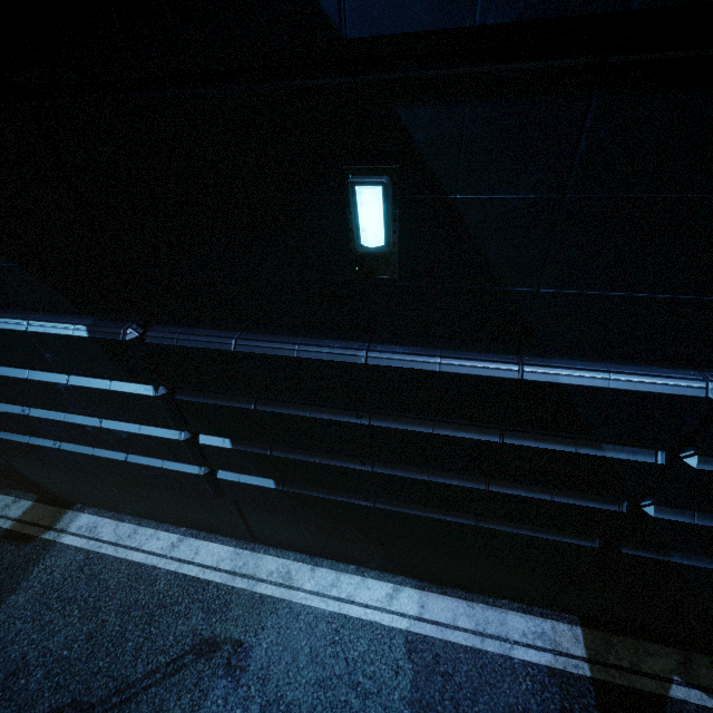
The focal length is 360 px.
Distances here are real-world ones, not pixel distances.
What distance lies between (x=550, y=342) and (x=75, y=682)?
9557 mm

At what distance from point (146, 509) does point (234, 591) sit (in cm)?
281

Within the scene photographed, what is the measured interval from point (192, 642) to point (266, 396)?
5.80m

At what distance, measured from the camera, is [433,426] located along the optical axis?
411 cm

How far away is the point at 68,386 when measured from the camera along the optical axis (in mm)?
5246

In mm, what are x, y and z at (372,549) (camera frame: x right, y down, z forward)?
(311, 3719, 6859)

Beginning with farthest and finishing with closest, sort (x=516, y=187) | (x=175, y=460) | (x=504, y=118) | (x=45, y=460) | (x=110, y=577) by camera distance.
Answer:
(x=110, y=577), (x=45, y=460), (x=175, y=460), (x=516, y=187), (x=504, y=118)

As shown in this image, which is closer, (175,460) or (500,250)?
(500,250)

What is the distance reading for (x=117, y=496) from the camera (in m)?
8.12

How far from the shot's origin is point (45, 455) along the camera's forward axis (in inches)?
277

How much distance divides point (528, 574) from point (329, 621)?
12.5ft

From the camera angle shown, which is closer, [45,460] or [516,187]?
[516,187]

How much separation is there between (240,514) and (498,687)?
5.45 meters

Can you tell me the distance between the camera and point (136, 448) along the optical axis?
19.7ft

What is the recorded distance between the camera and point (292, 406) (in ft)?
14.7

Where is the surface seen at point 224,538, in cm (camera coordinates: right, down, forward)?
(-304, 420, 821)

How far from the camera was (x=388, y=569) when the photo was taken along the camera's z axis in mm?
7281

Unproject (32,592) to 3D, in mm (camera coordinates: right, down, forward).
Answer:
(-6876, 5006, 7574)

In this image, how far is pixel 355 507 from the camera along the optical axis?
18.2ft

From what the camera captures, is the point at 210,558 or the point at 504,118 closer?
the point at 504,118

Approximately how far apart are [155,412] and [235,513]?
3174 millimetres

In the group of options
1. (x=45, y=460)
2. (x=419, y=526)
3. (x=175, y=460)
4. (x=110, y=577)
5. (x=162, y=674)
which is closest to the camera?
(x=419, y=526)

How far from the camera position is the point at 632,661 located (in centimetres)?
612
